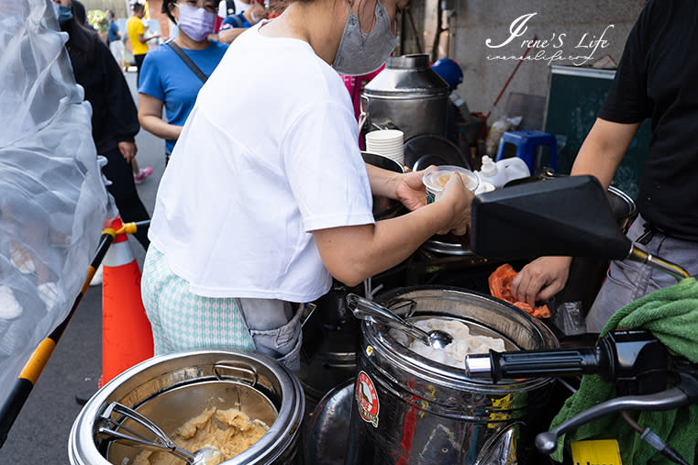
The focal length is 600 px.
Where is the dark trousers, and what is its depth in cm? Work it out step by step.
Position in the image: (126, 193)
Edge pixels: (109, 150), (146, 248)
Size in pixels = √((146 − 109)² + (248 − 150)²) = 105 px
True size ≈ 47.2 cm
Distance = focal length × true size / size in pixels = 600 × 47.2 / 105 = 269.7 cm
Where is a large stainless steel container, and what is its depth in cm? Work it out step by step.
Position in the image: (407, 97)
Edge pixels: (363, 91), (446, 104)
Size in pixels = √((446 − 363)² + (104 − 91)²) = 84 px
True size ≈ 34.3 cm
Distance = focal length × true size / size in pixels = 600 × 34.3 / 84 = 245.0 cm
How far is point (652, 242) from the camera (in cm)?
151.0
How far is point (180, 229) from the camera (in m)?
1.281
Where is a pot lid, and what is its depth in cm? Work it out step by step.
Position in the image: (407, 78)
Edge pixels: (366, 84), (442, 79)
Size in pixels = √((442 − 366)² + (84 − 79)²) = 76 px
True size ≈ 31.3 cm
Distance = focal length × true size / size in pixels = 600 × 31.3 / 76 = 247.1 cm
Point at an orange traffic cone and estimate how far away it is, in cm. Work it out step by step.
Position in the image: (123, 310)
Edge pixels: (117, 216), (123, 370)
Size in pixels = √((123 − 117)² + (370 − 216)²) = 154 px
True size ≈ 50.7 cm
Distance = focal length × true size / size in pixels = 600 × 50.7 / 154 = 197.5 cm
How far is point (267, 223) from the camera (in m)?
1.181
